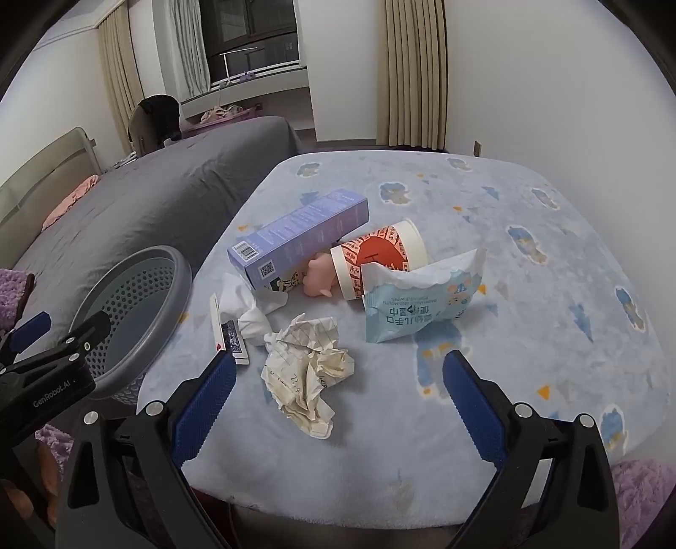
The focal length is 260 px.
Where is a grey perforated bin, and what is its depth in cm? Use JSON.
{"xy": [144, 292], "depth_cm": 39.0}
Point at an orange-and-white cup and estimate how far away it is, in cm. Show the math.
Position in the image: (395, 246)
Edges: (337, 276), (423, 242)
Apparent size = √((423 − 337)² + (276 − 242)²) = 92 px
Actual size ≈ 8.1 cm
Depth = focal length × actual size ÷ apparent size = 260 × 8.1 ÷ 92 = 22.9 cm
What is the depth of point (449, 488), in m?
0.134
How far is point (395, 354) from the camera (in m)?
0.217
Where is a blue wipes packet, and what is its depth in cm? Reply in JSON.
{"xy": [402, 302], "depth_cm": 19.9}
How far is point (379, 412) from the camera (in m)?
0.184
